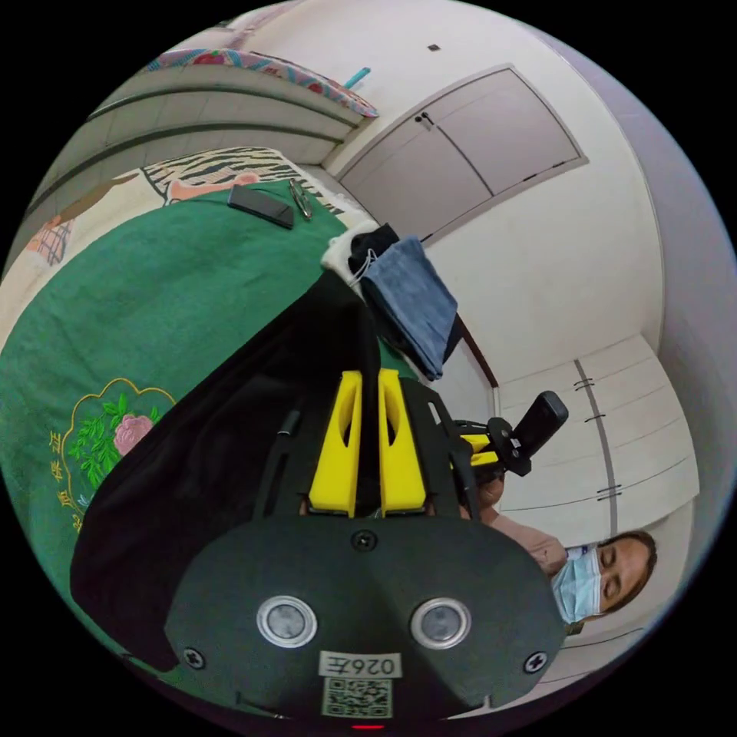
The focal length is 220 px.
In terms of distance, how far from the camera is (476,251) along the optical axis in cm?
173.4

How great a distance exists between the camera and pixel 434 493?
6.3 centimetres

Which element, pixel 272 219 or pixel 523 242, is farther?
pixel 523 242

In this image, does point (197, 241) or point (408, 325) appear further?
point (408, 325)

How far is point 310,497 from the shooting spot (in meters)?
0.06

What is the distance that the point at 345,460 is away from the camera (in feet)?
0.24

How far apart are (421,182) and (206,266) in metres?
2.06

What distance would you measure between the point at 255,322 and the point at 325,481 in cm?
29.6

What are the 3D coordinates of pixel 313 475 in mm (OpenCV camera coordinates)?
(-20, 34, 68)

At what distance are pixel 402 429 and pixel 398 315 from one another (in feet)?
1.33

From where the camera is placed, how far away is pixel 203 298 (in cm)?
23.8

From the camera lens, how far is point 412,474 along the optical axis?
6.9cm

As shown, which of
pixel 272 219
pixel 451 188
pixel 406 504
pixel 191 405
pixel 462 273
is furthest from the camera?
pixel 462 273

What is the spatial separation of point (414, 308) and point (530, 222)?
1945 mm

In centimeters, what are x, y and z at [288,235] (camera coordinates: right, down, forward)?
(-17.9, -29.8, 38.6)

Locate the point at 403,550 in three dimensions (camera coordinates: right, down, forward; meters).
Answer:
(0.008, 0.044, 0.044)

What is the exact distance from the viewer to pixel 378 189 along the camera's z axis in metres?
1.57

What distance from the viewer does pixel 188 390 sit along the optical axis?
7.89 inches

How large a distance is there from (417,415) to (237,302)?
12.33 inches

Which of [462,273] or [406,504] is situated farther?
[462,273]

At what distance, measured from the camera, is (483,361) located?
2565 mm

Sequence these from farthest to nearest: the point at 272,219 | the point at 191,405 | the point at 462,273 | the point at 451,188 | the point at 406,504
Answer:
1. the point at 462,273
2. the point at 451,188
3. the point at 272,219
4. the point at 191,405
5. the point at 406,504

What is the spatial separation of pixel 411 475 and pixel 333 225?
0.63m
